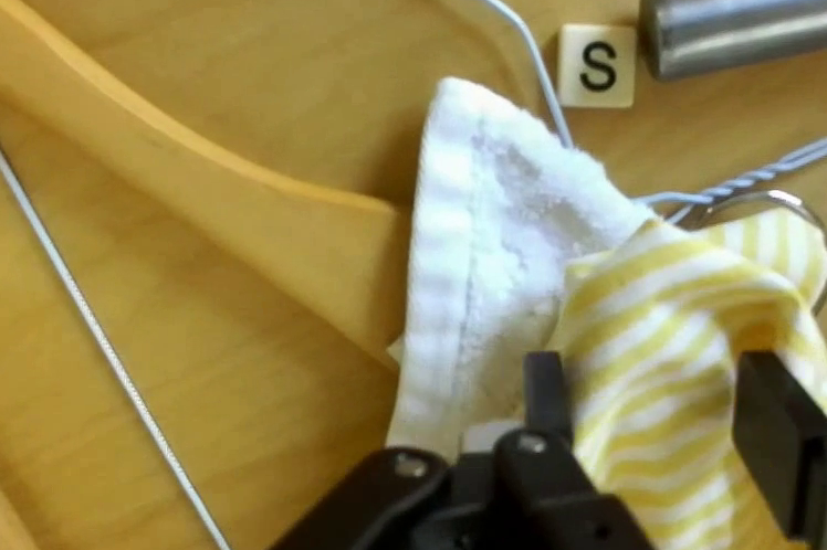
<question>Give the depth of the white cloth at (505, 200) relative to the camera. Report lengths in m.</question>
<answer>0.193m</answer>
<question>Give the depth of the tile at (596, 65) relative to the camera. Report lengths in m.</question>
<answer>0.196m</answer>
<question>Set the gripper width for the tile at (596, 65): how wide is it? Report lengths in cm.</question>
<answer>2.0cm</answer>
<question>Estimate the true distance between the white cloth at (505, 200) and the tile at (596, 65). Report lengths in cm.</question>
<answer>4.0cm</answer>
